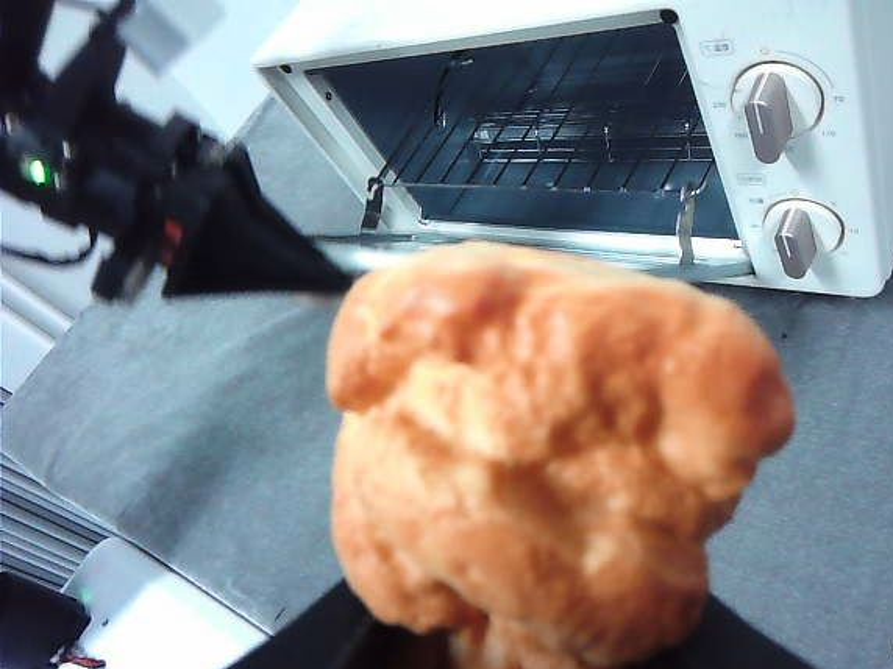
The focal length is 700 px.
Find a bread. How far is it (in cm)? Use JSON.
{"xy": [547, 485], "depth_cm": 7.2}
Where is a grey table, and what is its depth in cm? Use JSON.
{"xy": [875, 516], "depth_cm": 32.9}
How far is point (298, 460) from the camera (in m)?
0.522
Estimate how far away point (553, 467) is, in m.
0.072
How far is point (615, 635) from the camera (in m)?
0.071
